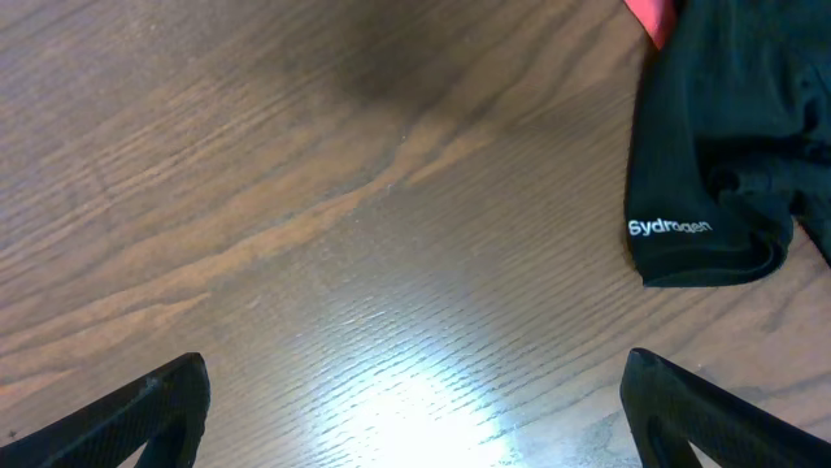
1. How far do the fingertips need to slide left or right to match up with the black garment at x=727, y=143 (m)? Format: JSON Count right as positive.
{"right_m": 0.180}
2. For the gripper to line up with the black garment at x=727, y=143, what vertical move in the gripper's own frame is needed (m)? Format: JSON Use signs: + is down.
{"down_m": -0.018}
